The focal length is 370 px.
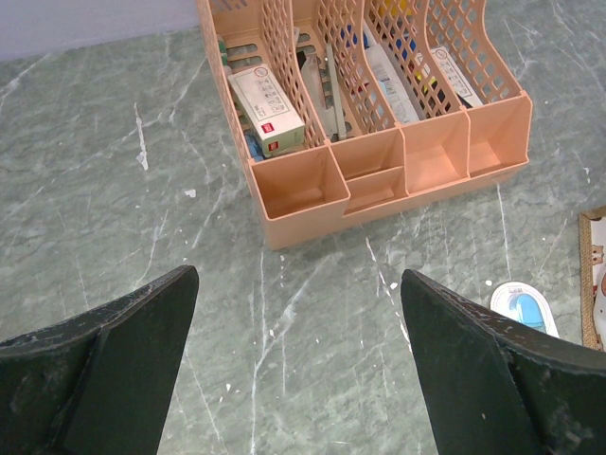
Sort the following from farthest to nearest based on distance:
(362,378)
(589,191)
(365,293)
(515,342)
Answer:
(589,191)
(365,293)
(362,378)
(515,342)

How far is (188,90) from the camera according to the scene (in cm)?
49.7

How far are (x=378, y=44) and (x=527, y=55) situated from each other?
0.795 ft

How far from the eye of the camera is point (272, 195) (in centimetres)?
41.9

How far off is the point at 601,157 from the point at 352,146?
372 millimetres

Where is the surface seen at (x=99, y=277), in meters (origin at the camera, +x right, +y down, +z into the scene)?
(-0.219, 0.051, 0.399)

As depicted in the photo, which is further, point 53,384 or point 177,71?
point 177,71

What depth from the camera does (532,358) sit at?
0.066 m

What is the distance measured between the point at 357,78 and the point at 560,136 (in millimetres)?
301

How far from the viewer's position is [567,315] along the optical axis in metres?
0.414

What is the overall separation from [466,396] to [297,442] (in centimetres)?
31.1

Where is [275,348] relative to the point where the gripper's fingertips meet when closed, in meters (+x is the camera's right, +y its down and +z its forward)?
(-0.029, 0.104, 0.234)

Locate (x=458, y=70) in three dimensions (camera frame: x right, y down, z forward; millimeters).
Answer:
(207, -210, 486)

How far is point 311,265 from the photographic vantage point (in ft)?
1.371

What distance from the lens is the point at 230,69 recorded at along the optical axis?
0.485 metres

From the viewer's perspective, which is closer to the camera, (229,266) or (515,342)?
(515,342)

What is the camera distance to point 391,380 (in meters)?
0.378

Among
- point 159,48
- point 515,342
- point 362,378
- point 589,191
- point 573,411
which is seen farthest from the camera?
point 159,48

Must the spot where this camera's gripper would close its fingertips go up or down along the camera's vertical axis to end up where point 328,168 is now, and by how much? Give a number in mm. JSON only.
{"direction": "up", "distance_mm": 84}

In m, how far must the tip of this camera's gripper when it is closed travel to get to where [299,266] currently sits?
0.268

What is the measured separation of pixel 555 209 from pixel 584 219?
0.114 ft

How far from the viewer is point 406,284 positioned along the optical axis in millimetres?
144

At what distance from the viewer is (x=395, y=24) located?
1.586 ft

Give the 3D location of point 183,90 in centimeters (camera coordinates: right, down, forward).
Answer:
(-16.0, -18.8, 49.7)

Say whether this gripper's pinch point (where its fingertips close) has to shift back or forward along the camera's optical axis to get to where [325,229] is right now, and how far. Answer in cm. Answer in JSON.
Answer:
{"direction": "forward", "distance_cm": 26.5}

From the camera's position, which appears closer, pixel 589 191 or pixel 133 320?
pixel 133 320

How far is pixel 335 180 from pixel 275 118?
117 millimetres
